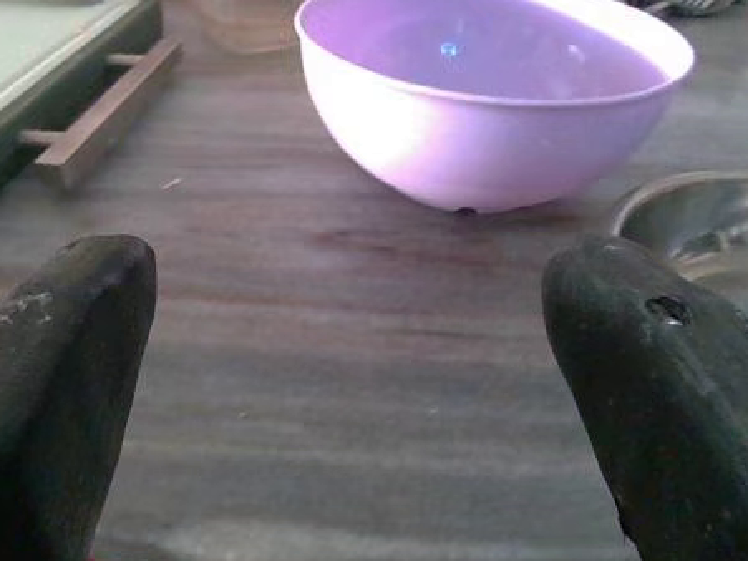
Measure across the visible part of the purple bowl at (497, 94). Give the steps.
True span: about 11.3 cm
Opposite edges: (307, 85), (667, 103)
Apparent span = sqrt((667 - 307)^2 + (103 - 85)^2) = 360 px
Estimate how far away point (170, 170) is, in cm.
27.2
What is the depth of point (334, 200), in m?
0.26
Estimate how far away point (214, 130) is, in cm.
30.2
